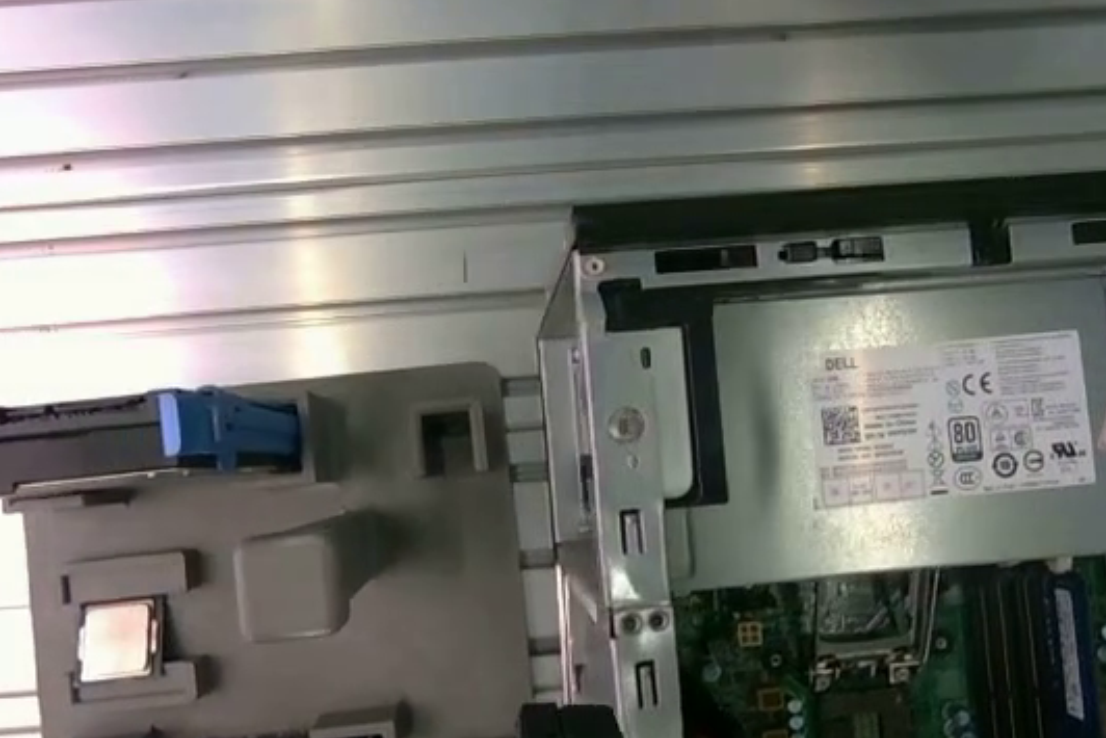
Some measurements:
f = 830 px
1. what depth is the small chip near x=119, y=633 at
I'd say 35.6 centimetres.
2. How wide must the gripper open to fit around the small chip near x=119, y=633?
Probably around 3.3 centimetres.
